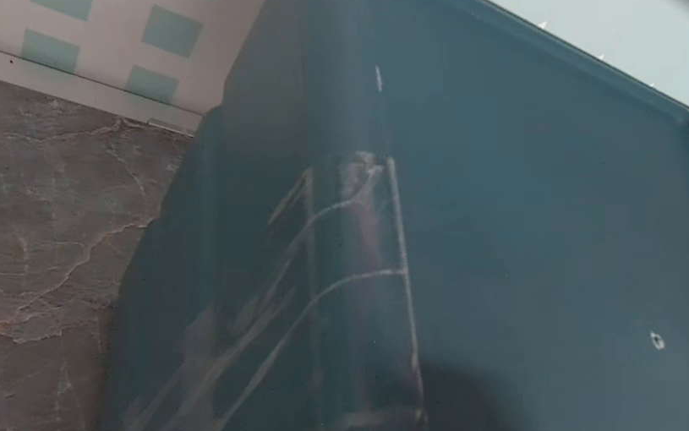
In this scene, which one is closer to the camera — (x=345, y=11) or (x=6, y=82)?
(x=345, y=11)

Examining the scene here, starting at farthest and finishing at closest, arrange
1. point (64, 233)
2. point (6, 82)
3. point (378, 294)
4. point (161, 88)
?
point (161, 88)
point (6, 82)
point (64, 233)
point (378, 294)

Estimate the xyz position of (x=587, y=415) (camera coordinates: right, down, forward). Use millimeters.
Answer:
(51, 39, 116)

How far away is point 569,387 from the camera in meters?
0.12

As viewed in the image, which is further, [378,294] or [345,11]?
[345,11]

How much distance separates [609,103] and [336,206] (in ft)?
0.46

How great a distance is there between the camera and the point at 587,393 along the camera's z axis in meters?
0.12

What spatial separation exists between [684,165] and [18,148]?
0.33m

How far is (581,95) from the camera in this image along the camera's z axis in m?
0.19

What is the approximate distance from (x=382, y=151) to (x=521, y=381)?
0.05 m

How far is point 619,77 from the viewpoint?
0.20 metres

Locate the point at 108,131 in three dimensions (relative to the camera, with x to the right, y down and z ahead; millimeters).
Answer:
(-138, -48, 350)

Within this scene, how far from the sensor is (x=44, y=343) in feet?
0.93

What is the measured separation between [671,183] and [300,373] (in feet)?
0.53

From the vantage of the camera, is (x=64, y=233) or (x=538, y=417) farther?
(x=64, y=233)

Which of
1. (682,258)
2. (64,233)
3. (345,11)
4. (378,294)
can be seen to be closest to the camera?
(378,294)

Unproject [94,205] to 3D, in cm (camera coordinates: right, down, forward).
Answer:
(-13.5, -0.6, 32.5)

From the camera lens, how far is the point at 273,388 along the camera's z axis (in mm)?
103

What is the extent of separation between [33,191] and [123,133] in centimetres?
6.1

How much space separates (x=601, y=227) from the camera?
15.7 cm

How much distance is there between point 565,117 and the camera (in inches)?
6.98

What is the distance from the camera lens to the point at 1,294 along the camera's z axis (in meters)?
0.28

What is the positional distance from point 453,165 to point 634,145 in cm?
9.7
